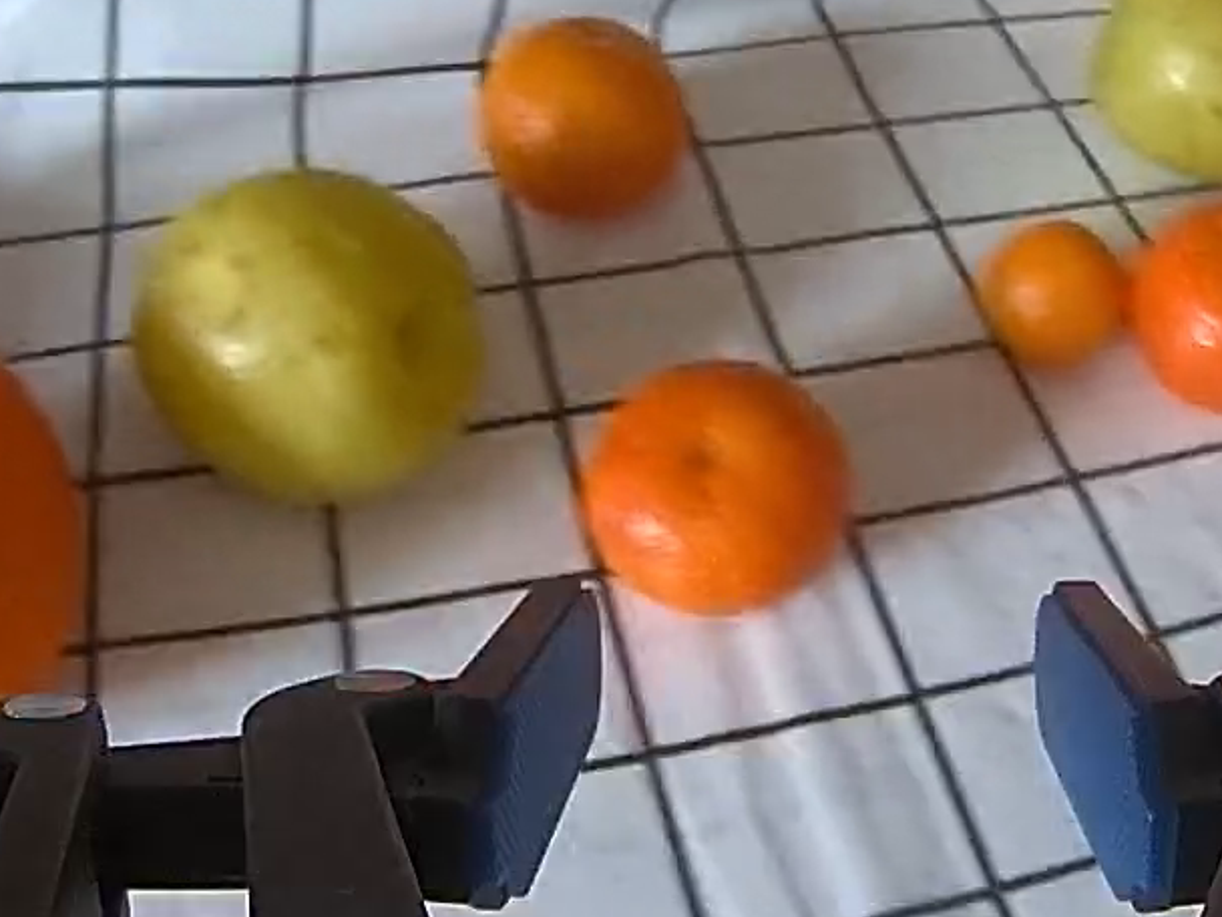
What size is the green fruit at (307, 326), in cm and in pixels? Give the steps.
Physical span ≈ 5.7 cm
Edge pixels: (307, 171), (307, 501)
Span in pixels = 501 - 171 = 330 px
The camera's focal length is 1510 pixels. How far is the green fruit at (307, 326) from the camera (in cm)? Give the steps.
Depth = focal length * physical span / span in pixels = 1510 * 5.7 / 330 = 26.1 cm
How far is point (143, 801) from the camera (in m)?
0.085
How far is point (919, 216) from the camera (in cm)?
34.9
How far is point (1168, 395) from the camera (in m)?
0.312
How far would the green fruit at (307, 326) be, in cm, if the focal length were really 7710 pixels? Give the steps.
Depth = focal length * physical span / span in pixels = 7710 * 5.7 / 330 = 133.2 cm
